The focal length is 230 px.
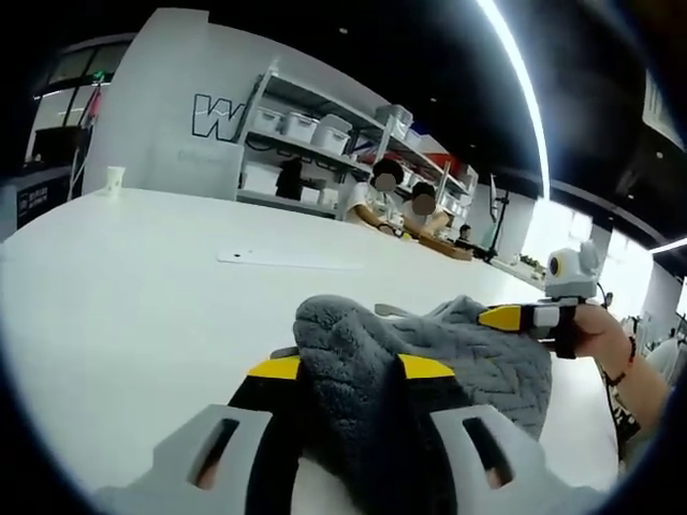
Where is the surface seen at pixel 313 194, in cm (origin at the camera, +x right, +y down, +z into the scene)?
(-37.7, -70.3, 247.4)

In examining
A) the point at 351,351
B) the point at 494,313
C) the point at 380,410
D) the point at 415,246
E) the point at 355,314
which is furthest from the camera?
the point at 415,246

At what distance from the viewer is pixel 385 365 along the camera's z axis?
0.10 meters

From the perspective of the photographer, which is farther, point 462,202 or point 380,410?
point 462,202

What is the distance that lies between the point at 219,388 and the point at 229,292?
126mm

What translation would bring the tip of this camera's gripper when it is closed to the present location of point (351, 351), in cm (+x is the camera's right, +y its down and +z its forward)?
(0.4, -0.7, -2.5)

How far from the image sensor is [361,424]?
0.07 metres

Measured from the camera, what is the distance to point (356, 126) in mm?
2502

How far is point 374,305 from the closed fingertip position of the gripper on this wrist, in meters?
0.18

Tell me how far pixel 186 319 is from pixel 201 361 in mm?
49

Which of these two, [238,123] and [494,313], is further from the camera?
[238,123]

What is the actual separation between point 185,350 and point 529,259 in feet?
13.28

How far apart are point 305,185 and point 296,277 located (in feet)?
8.13

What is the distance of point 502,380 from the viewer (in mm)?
108

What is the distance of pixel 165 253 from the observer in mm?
231

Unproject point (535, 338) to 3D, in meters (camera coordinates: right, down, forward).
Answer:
(0.182, 0.079, 0.154)

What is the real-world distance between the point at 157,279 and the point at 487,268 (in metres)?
1.47

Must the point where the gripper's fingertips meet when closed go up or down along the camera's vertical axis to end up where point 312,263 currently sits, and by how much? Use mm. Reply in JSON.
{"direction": "up", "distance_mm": 40}

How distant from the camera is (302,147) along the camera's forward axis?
188.8 centimetres

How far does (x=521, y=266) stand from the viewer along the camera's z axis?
265.8 centimetres

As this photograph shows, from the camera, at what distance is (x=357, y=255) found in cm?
53.2

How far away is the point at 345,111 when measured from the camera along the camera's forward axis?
205.3 cm

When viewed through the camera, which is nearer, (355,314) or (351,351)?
(351,351)

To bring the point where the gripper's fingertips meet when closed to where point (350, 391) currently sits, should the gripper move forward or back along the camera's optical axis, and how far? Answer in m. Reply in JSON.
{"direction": "back", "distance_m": 0.041}

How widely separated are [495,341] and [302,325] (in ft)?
0.53

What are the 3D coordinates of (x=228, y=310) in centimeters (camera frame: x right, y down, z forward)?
(-11.0, 4.9, 18.5)

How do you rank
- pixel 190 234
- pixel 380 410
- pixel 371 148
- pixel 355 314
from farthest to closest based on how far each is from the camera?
1. pixel 371 148
2. pixel 190 234
3. pixel 355 314
4. pixel 380 410
